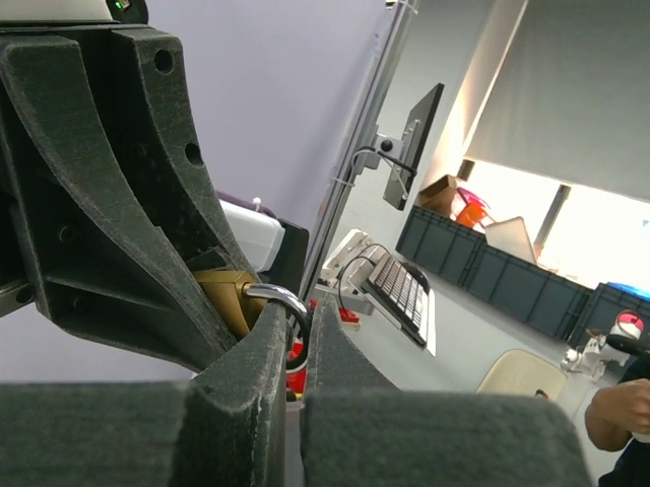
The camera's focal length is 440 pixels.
| the spot at pixel [541, 303] or the spot at pixel [135, 292] in front | The spot at pixel [135, 292]. |
| distance camera to the spot at pixel [449, 249] | 2.7 m. |
| the spot at pixel [500, 54] observed depth | 3.0 m. |
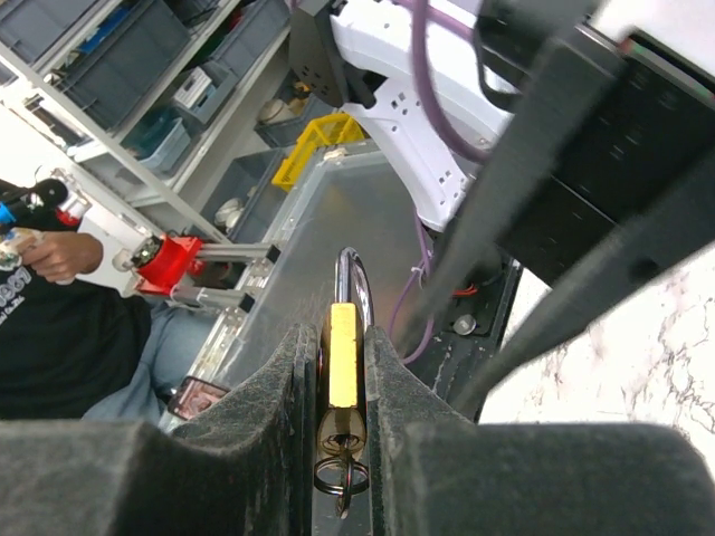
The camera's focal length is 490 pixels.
| the spot at pixel [151, 112] or the spot at pixel [312, 350] in front | The spot at pixel [312, 350]. |
| distance camera to the spot at pixel [46, 410] | 1.0 m. |
| the spot at pixel [163, 142] observed depth | 2.1 m. |
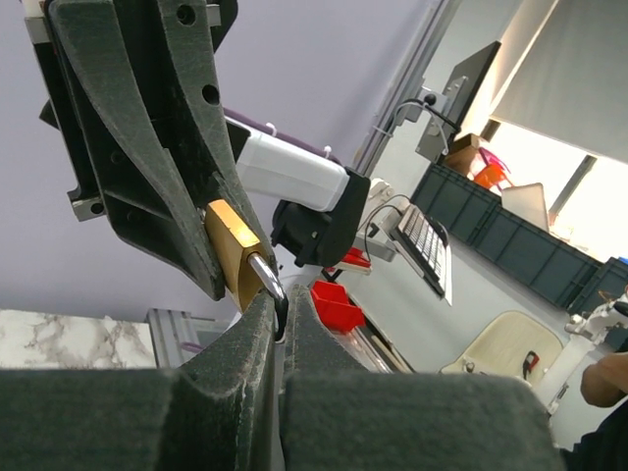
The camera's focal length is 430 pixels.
| the spot at pixel [205, 374] or the spot at pixel [392, 328] in front | The spot at pixel [205, 374]. |
| distance camera to the spot at pixel [456, 308] | 2.6 m. |
| the spot at pixel [539, 59] observed depth | 2.8 m. |
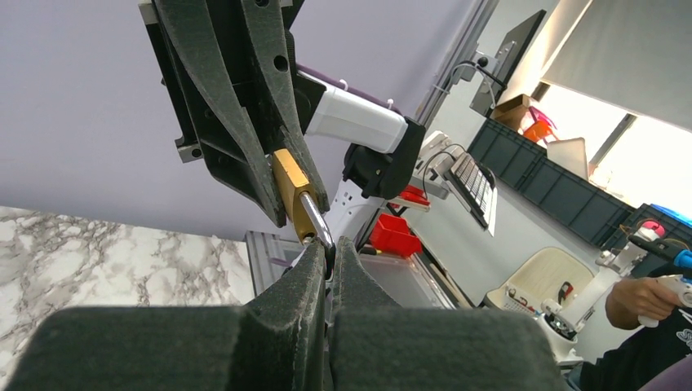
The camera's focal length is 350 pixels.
| the spot at pixel [533, 298] or the spot at pixel [592, 119] in front | The spot at pixel [533, 298]. |
| distance camera to the spot at pixel [505, 274] | 2.5 m. |
| the spot at pixel [525, 119] observed depth | 2.7 m. |
